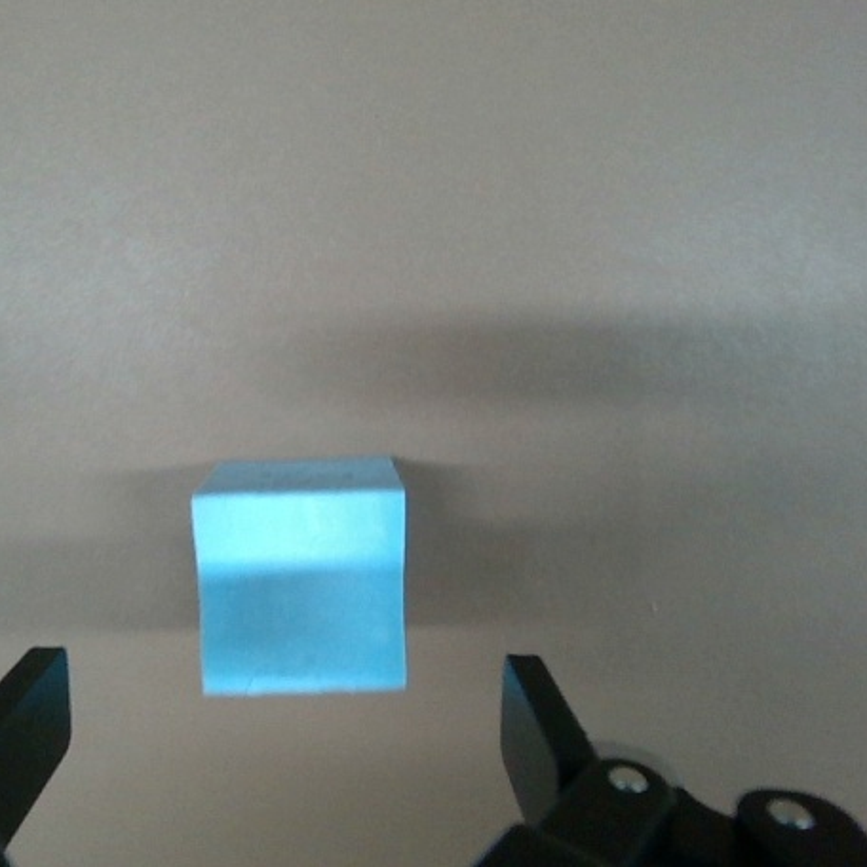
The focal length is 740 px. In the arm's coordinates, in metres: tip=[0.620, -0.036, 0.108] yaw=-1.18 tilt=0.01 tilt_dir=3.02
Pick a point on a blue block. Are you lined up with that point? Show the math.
Blue block: at (299, 539)
Where the gripper would land: (296, 628)
Gap right in the picture ≈ 0.002 m
Gap up in the picture ≈ 0.025 m
Picture right, in the arm's axes = (cos(yaw), sin(yaw)) = (cos(-1.18), sin(-1.18)) = (0.381, -0.925)
Picture up, in the arm's axes = (-sin(yaw), cos(yaw)) = (0.925, 0.381)
Move = gap right * picture right + gap up * picture up = 0.002 * (0.381, -0.925) + 0.025 * (0.925, 0.381) = (0.024, 0.008) m
Target = tip + move = (0.620, -0.036) + (0.024, 0.008) = (0.644, -0.028) m
Length of the move = sqrt(0.024^2 + 0.008^2) = 0.025 m
Lined up (within 0.02 m)? 0.025 >= 0.02, so no
